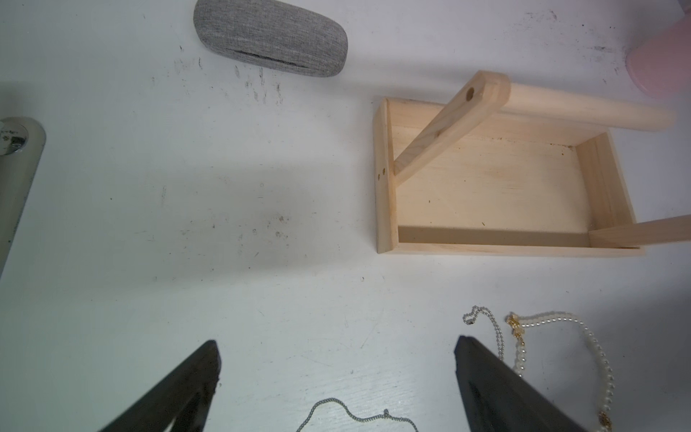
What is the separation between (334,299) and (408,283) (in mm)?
79

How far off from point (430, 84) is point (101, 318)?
16.12 inches

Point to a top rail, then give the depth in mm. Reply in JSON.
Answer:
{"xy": [584, 111], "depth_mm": 144}

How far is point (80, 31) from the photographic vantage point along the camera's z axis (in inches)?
9.72

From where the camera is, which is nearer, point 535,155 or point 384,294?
point 384,294

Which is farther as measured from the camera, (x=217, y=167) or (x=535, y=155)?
(x=535, y=155)

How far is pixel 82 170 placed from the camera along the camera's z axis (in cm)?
21.8

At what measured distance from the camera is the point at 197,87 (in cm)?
25.6

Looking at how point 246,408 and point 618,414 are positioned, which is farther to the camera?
point 618,414

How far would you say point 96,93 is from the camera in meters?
0.24

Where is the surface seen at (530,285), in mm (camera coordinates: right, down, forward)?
(216, 77, 276)

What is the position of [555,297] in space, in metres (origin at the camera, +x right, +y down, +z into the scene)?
(0.246, 0.091, 0.278)

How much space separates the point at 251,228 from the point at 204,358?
15.6 cm

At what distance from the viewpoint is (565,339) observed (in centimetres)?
26.8

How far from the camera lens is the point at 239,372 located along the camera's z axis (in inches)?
8.05

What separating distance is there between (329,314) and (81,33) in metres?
0.37

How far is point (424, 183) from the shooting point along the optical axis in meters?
0.28

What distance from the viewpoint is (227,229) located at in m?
0.23
